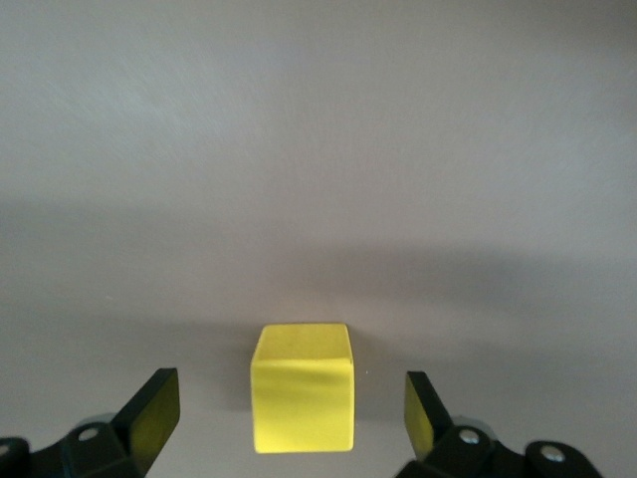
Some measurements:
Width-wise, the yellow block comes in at 4.9 cm.
